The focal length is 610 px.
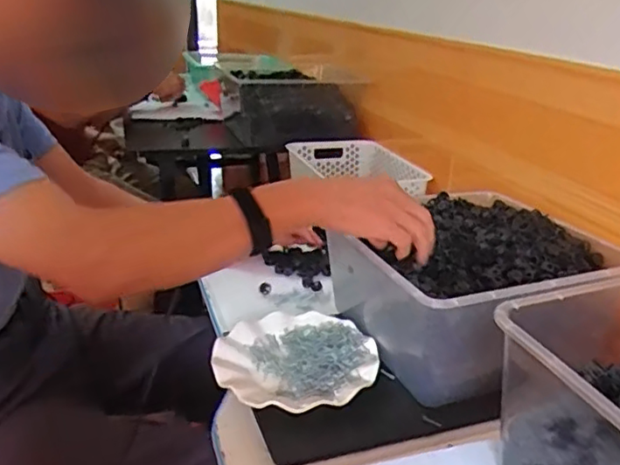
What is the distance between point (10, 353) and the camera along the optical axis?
858mm

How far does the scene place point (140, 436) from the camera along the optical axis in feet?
2.596

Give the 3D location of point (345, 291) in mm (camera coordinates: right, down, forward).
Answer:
(53, 87, 900)

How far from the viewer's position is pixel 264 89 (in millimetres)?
1314

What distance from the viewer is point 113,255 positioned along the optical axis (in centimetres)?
58.1

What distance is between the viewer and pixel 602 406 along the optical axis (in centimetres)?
35.0

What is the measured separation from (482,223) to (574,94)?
11.97 inches

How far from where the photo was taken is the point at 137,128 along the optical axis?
4.726ft

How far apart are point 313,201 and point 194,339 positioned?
1.536 feet

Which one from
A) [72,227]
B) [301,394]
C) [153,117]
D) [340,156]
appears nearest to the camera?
[72,227]

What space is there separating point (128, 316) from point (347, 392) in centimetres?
53.9

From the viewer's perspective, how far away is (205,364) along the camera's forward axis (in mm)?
1042

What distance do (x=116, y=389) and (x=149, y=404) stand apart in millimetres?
78

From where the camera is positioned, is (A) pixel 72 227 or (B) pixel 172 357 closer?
(A) pixel 72 227

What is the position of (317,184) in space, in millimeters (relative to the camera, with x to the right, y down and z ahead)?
(8, -50, 641)

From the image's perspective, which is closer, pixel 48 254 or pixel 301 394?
pixel 48 254

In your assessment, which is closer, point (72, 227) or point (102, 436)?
point (72, 227)

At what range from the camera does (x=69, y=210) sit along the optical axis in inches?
22.56

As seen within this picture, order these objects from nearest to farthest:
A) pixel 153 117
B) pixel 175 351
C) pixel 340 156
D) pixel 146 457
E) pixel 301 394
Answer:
1. pixel 301 394
2. pixel 146 457
3. pixel 175 351
4. pixel 340 156
5. pixel 153 117

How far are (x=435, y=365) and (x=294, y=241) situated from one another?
41.9cm

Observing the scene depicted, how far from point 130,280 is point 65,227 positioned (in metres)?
0.079

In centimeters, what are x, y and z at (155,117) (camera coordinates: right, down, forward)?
(-36.9, -27.5, 148.0)

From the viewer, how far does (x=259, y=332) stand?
0.744 metres
